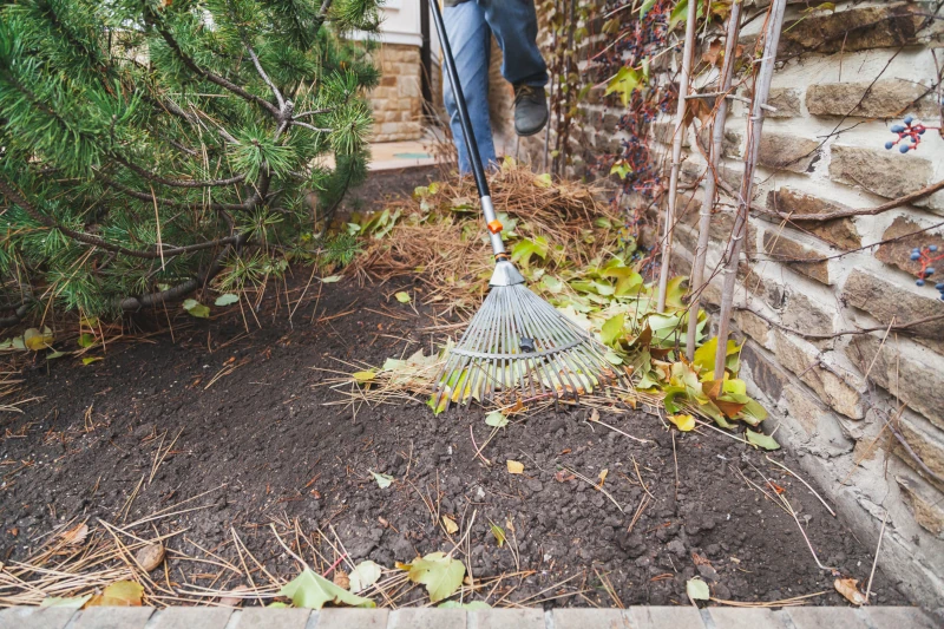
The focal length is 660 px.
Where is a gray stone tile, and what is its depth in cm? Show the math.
Location: (190, 617)
Edge pixels: (148, 623), (231, 614)
Span in the image = √((231 - 148)² + (623 - 614)²) = 83 px
Real span ≈ 12.6 cm
Distance = focal length · real span / span in the image = 660 · 12.6 / 83 = 100.2 cm
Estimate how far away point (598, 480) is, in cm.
124.7
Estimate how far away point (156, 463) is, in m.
1.309
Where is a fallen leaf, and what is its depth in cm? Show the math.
Location: (320, 593)
Edge pixels: (282, 588), (375, 603)
Span in the image = √((375 - 282)² + (603 - 588)²) = 94 px
Real span ≈ 14.7 cm
Distance = focal length · real span / span in the image = 660 · 14.7 / 94 = 103.2 cm
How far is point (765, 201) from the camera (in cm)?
137.5
